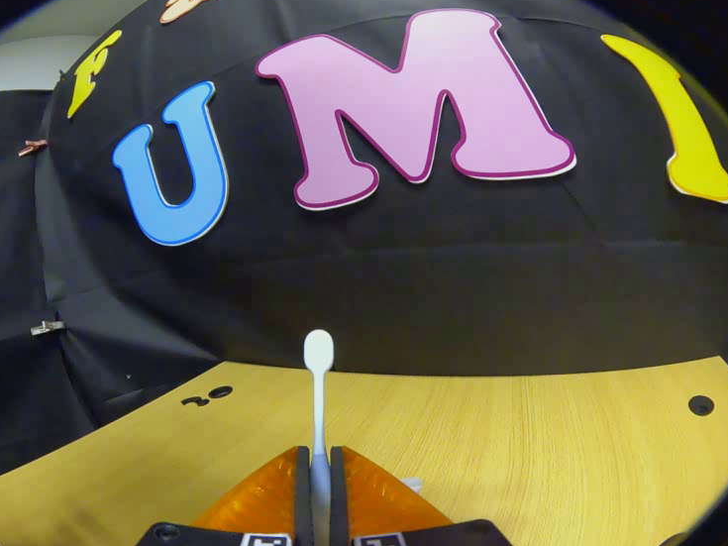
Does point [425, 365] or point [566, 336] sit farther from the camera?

Point [425, 365]

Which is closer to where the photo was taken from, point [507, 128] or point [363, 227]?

Point [507, 128]

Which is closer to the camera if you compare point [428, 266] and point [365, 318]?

Point [428, 266]

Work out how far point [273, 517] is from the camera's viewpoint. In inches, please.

Approximately 2.6 inches

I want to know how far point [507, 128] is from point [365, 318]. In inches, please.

Approximately 14.2 inches

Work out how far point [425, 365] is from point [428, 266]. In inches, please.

Approximately 7.3 inches

